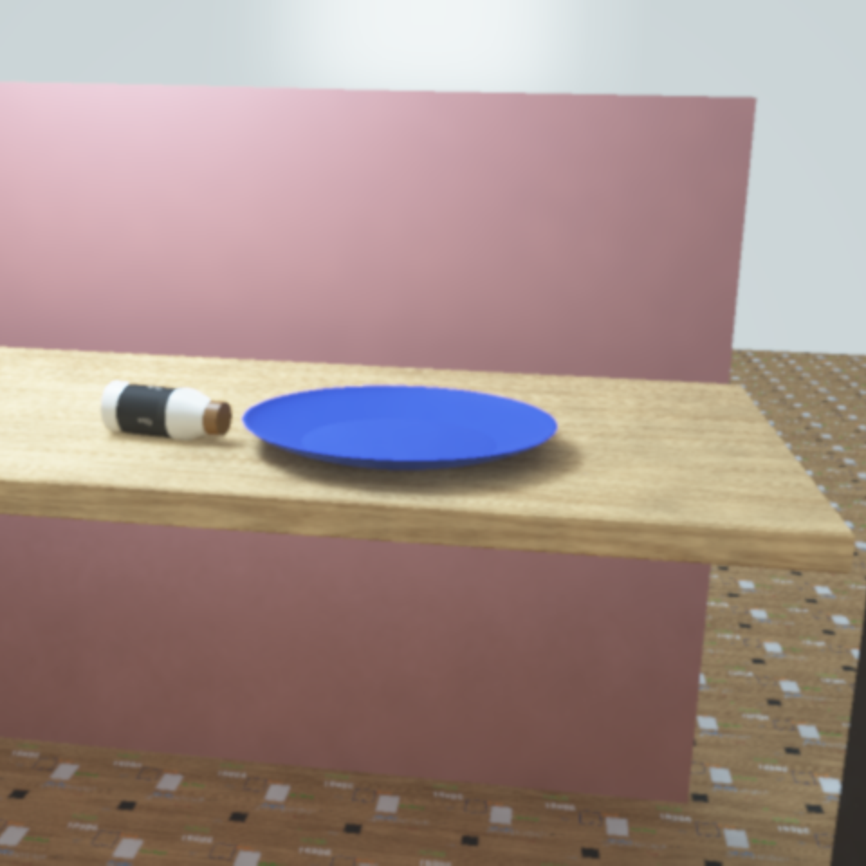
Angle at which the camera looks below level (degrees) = 14 deg
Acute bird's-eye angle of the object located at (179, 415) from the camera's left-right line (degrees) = 17 deg
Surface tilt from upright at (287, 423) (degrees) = 70 deg
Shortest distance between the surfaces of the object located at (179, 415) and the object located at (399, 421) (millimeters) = 11 mm
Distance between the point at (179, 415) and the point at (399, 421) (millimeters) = 209 mm
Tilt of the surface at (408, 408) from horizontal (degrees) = 20 deg
